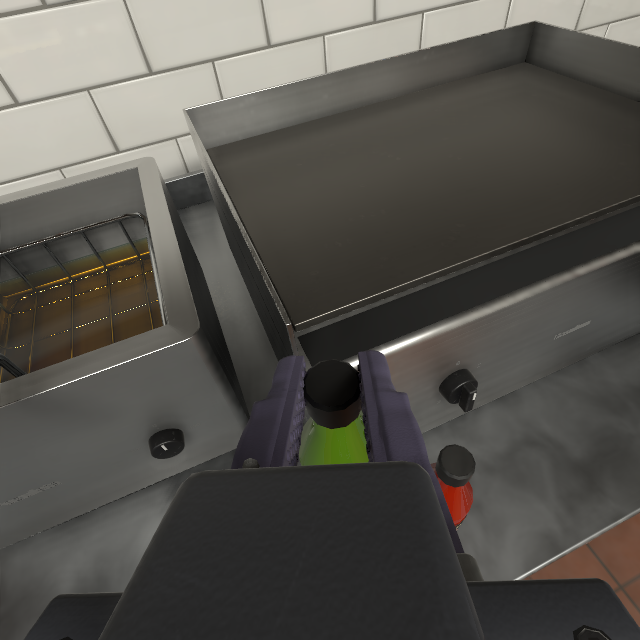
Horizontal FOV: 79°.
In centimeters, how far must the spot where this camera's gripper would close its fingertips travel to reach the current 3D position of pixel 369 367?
2.5

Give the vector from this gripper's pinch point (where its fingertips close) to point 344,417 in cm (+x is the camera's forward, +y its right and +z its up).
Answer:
(-1.8, 0.4, -1.6)

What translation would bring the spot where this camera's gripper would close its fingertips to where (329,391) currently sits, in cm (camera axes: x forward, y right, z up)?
(-1.9, -0.2, -0.5)

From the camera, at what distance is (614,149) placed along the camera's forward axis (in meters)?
0.423

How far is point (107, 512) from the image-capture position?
398 mm

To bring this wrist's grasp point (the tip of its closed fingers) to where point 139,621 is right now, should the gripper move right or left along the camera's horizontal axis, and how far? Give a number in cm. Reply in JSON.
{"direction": "left", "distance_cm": 2.0}

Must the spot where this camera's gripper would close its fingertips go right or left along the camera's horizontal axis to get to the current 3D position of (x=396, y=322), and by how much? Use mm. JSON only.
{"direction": "right", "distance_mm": 55}

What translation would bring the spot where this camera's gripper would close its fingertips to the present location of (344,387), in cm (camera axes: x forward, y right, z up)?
(-1.8, 0.4, -0.4)

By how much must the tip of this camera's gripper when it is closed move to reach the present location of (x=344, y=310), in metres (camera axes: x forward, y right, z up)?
(0.145, 0.014, 0.030)

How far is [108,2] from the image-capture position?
1.796ft

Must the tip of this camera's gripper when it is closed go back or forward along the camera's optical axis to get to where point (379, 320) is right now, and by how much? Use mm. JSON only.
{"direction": "forward", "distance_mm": 142}

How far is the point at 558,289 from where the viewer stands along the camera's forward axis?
326mm

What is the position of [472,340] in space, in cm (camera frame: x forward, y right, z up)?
(32.5, 12.8, -1.7)

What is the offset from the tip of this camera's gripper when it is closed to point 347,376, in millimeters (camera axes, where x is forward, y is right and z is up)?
(-15, 5, 0)

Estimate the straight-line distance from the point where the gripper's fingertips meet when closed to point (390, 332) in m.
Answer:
0.142

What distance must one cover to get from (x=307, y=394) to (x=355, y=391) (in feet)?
0.061

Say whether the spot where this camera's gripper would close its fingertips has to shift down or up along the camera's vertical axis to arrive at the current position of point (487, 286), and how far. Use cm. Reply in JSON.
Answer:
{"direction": "up", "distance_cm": 5.0}

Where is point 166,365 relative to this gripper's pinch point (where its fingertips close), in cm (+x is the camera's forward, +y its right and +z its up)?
(11.9, -11.9, -1.2)

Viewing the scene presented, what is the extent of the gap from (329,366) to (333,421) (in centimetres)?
2.1

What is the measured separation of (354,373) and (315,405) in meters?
0.020
